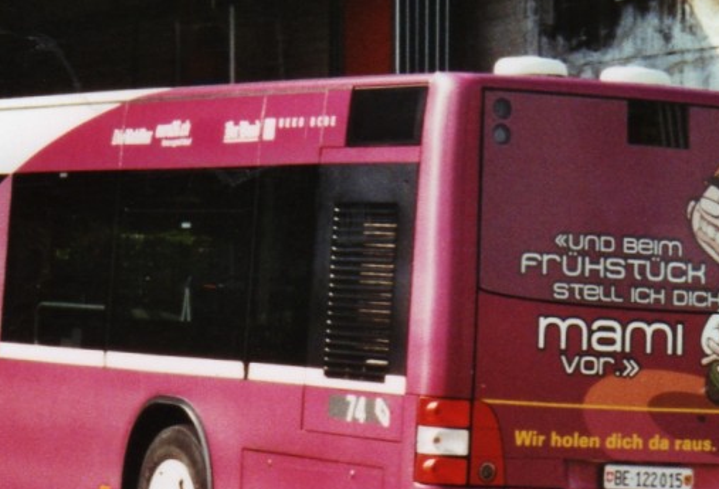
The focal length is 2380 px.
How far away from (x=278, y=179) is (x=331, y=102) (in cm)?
53

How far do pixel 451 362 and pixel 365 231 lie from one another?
0.88 m

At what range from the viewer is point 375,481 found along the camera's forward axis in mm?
11030

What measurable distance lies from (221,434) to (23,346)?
7.36 ft

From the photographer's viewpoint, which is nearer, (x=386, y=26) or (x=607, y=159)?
(x=607, y=159)

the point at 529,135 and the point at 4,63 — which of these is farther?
the point at 4,63

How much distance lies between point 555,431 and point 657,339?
28.6 inches

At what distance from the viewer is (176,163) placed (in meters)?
12.7

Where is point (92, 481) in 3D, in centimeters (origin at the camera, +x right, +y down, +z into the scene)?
(-147, 130, 1308)

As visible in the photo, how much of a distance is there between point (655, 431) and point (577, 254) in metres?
0.93

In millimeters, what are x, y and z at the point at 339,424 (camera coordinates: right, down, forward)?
(-95, 852, 11292)

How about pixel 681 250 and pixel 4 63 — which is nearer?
pixel 681 250

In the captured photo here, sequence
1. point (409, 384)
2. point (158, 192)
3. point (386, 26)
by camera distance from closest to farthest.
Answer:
1. point (409, 384)
2. point (158, 192)
3. point (386, 26)

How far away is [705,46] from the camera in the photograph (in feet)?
68.1

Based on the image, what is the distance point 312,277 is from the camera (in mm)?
11571

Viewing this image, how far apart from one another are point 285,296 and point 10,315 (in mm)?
2855

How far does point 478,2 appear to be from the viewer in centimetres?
2421

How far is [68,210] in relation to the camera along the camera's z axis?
13601 mm

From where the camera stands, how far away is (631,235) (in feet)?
37.3

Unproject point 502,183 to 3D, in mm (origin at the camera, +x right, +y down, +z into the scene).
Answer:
(664, -283, 11042)

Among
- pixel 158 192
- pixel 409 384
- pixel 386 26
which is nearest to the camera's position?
pixel 409 384

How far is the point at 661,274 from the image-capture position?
37.4ft

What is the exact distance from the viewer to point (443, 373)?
10811 millimetres
